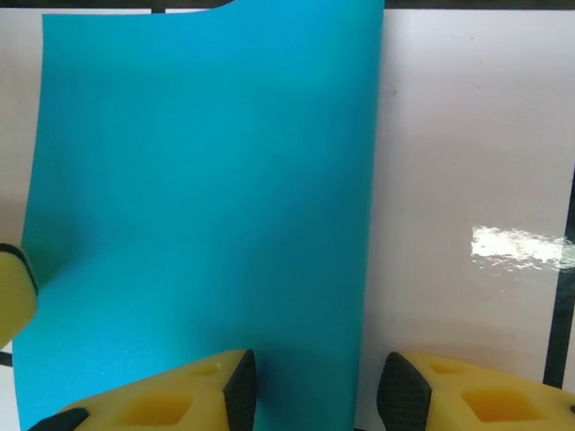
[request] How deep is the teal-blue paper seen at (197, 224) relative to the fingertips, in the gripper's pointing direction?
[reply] 1.6 centimeters.
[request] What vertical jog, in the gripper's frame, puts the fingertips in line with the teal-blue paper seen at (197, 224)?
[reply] 3.0 centimeters up.
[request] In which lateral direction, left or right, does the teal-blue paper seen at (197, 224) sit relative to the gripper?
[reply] Left.
